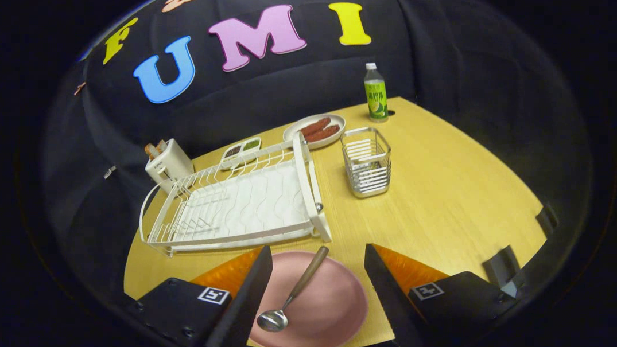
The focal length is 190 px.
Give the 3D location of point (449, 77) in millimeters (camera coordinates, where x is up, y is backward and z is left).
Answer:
(509, -561, -635)

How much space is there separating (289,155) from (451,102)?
807 millimetres

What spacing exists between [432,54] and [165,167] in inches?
47.14

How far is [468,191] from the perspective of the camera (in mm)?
230

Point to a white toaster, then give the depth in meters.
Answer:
[167,162], 0.467 meters

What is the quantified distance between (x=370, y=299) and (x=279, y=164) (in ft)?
1.24

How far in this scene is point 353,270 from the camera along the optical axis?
214 millimetres

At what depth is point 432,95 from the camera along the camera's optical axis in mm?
718

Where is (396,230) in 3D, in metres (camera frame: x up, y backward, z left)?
(-0.095, -0.239, -0.127)

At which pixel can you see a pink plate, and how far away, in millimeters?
(322, 310), 170 millimeters

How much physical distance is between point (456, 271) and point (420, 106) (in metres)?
0.98

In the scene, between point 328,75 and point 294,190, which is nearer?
point 294,190

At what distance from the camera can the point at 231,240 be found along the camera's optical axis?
25.6cm

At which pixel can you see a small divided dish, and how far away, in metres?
(240, 149), 0.606 metres

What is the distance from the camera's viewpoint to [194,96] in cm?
61.1

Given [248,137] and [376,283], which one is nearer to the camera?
[376,283]

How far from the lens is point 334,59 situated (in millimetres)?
633

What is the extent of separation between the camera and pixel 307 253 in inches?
9.45

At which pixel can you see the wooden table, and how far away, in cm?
[451, 207], 22.6 cm

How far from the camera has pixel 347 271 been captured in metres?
0.20

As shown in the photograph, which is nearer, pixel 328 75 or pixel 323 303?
pixel 323 303

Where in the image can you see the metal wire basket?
(368, 162)

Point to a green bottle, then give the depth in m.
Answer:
[375,94], 0.445 m
